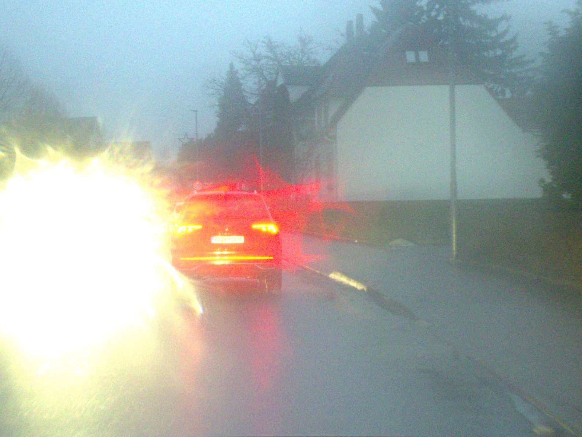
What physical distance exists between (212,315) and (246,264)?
0.92 meters

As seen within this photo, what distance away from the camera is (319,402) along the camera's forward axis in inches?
377

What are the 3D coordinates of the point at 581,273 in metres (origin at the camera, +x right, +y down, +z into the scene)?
(4.20, 0.79, 17.95)

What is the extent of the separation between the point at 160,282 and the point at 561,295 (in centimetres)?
606

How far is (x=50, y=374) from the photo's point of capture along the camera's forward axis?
11146 mm

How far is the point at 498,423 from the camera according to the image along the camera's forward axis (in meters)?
8.70

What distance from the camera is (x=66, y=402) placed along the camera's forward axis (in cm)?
963

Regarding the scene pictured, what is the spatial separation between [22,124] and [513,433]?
205 feet

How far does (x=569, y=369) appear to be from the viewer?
10.7 meters

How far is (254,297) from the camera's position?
19.2 metres

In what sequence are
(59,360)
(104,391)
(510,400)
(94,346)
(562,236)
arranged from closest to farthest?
1. (510,400)
2. (104,391)
3. (59,360)
4. (94,346)
5. (562,236)

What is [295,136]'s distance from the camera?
63.7 meters

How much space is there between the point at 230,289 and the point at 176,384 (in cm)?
864

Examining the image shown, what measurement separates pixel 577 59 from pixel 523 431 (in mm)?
8544

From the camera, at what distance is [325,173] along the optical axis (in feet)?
203

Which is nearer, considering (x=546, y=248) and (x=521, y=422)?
(x=521, y=422)

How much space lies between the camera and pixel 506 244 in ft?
73.0

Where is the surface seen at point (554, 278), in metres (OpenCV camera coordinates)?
(4.11, 0.93, 19.44)

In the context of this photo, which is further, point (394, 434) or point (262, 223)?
point (262, 223)

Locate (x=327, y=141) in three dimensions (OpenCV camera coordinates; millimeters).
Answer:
(1941, -4112, 66620)

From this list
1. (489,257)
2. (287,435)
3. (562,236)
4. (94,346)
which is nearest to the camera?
(287,435)

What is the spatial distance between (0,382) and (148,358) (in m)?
1.79
